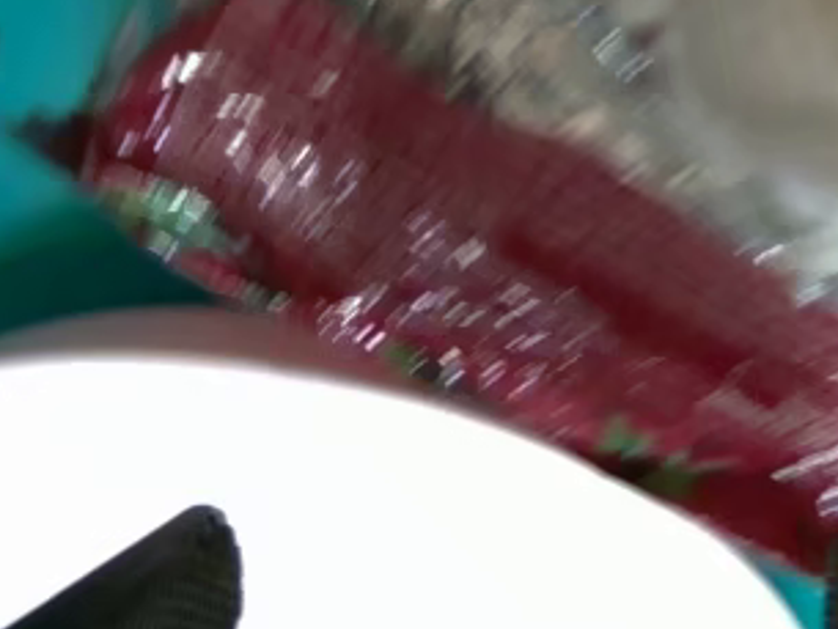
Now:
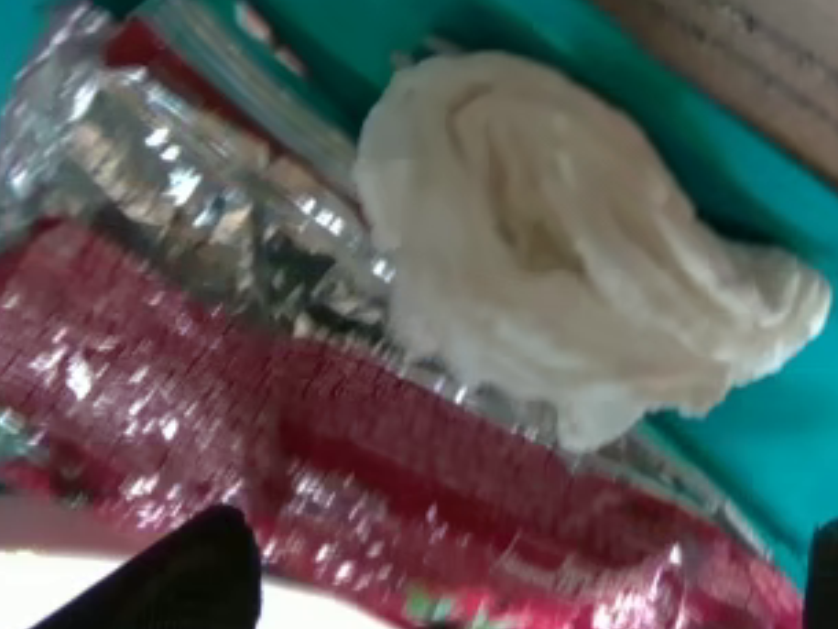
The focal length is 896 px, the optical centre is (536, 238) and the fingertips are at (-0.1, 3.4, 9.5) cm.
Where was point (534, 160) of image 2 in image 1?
out of view
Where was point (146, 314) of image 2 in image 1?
[353, 92]
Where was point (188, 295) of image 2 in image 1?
[398, 72]
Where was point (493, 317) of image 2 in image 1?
[753, 100]
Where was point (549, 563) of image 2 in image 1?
[767, 402]
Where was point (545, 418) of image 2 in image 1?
[795, 230]
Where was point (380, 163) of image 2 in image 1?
out of view
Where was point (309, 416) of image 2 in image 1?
[523, 220]
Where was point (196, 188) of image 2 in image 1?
out of view
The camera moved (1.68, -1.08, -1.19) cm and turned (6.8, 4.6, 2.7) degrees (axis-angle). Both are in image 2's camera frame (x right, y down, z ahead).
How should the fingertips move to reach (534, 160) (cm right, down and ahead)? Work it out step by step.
Same point in image 1: out of view, so can't triangulate
Depth by eye ≈ 9.0 cm
Right of the camera = (x - centre x) × depth / focal length = (534 - 536) × 9.0 / 896 = 0.0 cm
Down from the camera = (y - centre y) × depth / focal length = (160 - 238) × 9.0 / 896 = -0.8 cm
Offset = (right, down, depth) - fingertips = (0.0, -0.8, 9.0) - (-0.1, 3.4, 9.5) = (0.1, -4.2, -0.5) cm
Between the fingers? no
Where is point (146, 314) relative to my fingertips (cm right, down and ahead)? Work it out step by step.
Same point in image 1: (353, 92)
Lens distortion: small
Without the rotation = (353, 92) rotated by (-6.8, -4.6, -2.7) degrees = (275, 208)
Shift in x = 275 - 146 = 129 px
Pixels from centre = 275 - 536 = -261 px
Depth = (focal length × move right - pixels from centre × move ahead) / shift = (896 × 1.68 - (-261) × (-1.19)) / 129 = (1505.28 - 310.59) / 129 = 1194.69 / 129 = 9.3 cm
Right of the camera = (x - centre x) × depth / focal length = (146 - 536) × 9.3 / 896 = -4.0 cm
Down from the camera = (y - centre y) × depth / focal length = (314 - 238) × 9.3 / 896 = 0.8 cm
Offset = (right, down, depth) - fingertips = (-4.0, 0.8, 9.3) - (-0.1, 3.4, 9.5) = (-3.9, -2.6, -0.2) cm
Between the fingers? no
